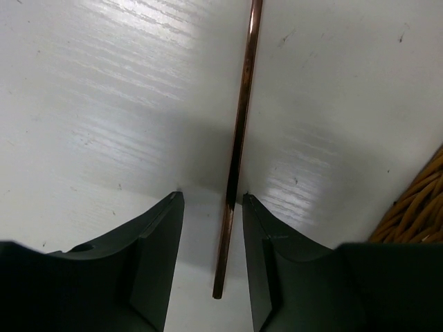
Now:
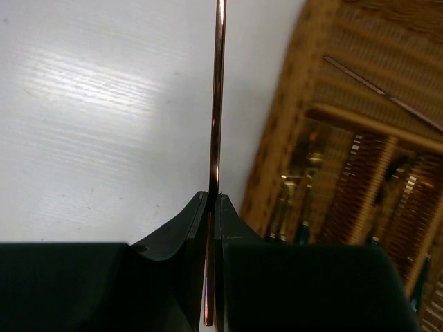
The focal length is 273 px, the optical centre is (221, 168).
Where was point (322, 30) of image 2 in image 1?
out of view
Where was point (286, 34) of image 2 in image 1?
out of view
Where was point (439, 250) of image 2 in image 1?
out of view
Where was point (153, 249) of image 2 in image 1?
on the gripper
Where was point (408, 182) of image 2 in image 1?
out of view
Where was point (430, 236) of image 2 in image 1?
out of view
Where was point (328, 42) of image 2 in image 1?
out of view
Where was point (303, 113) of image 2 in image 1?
out of view
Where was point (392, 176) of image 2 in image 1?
out of view
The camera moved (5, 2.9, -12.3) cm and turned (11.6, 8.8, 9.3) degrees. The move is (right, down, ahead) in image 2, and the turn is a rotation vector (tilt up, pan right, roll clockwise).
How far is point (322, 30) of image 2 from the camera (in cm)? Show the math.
In image 1: out of view, so can't triangulate
Estimated depth ~ 20.3 cm
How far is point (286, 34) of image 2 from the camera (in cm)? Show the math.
In image 1: out of view, so can't triangulate
Estimated depth ~ 25.7 cm
